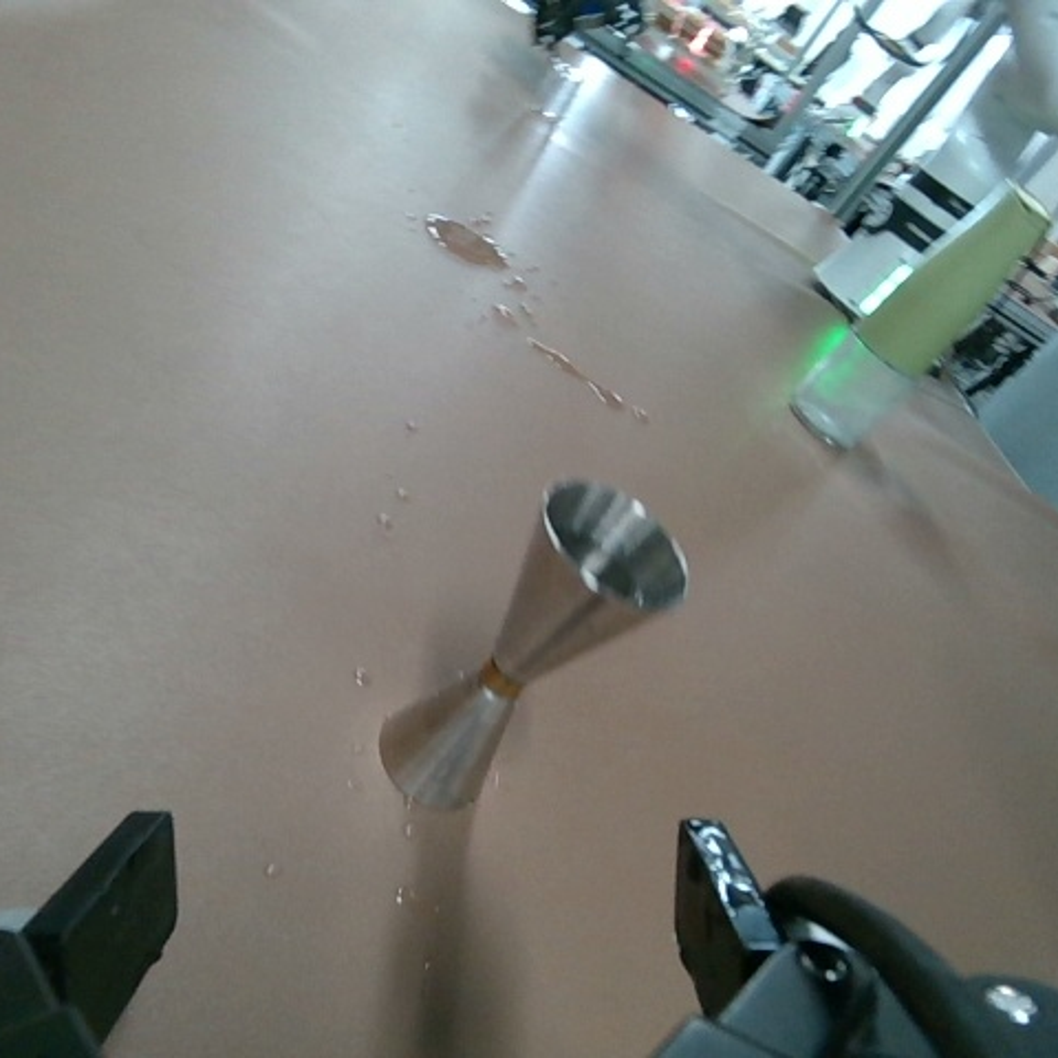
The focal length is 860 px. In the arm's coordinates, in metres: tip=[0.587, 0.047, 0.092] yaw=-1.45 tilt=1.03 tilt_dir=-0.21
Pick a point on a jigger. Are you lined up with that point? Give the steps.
Jigger: pixel (527, 640)
Going straight down, the gripper lands at: (270, 1028)
Error right in the image ~ 0.034 m
Error up in the image ~ 0.082 m
Image right, in the arm's axes = (cos(yaw), sin(yaw)) = (cos(-1.45), sin(-1.45)) = (0.121, -0.993)
Image up, in the arm's axes = (-sin(yaw), cos(yaw)) = (0.993, 0.121)
Move = error right * image right + error up * image up = 0.034 * (0.121, -0.993) + 0.082 * (0.993, 0.121) = (0.086, -0.024) m
Goal = tip + move = (0.587, 0.047) + (0.086, -0.024) = (0.673, 0.023) m
Length of the move = sqrt(0.086**2 + (-0.024)**2) = 0.089 m
Lined up (within 0.02 m)? 0.089 >= 0.02, so no
